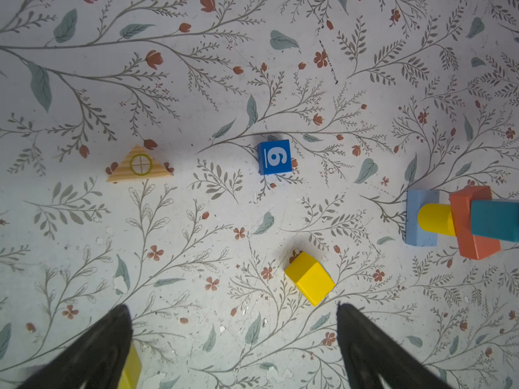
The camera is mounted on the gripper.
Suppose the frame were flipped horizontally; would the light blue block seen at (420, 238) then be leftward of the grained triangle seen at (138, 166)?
yes

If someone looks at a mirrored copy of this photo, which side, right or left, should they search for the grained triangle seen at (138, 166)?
right

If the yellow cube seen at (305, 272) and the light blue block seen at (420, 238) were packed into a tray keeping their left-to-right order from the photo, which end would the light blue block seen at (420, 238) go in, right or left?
right

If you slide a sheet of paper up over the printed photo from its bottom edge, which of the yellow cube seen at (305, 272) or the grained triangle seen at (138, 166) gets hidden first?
the yellow cube

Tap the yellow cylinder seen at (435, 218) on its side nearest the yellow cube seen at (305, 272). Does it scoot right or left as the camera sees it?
right

